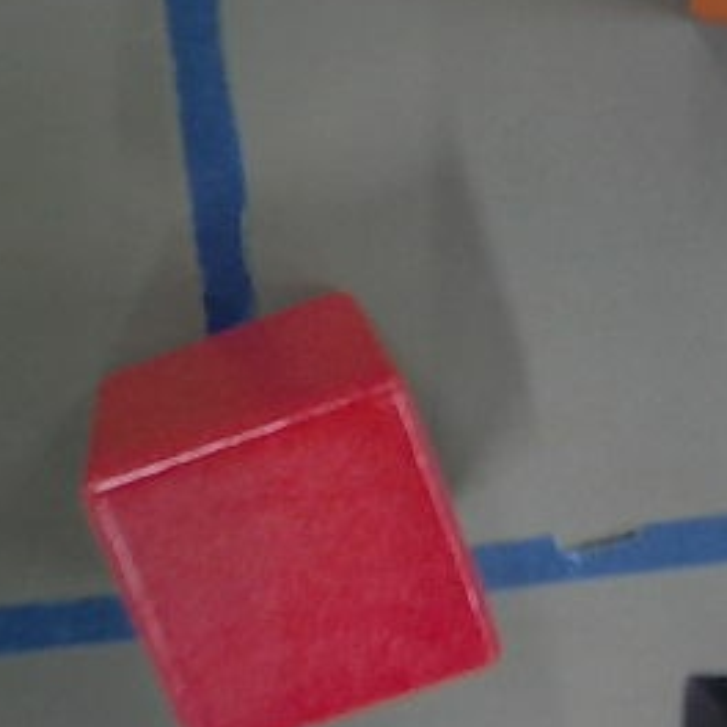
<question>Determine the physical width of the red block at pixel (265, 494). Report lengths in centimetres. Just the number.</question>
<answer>5.0</answer>
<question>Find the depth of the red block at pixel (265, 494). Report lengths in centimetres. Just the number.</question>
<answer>18.8</answer>
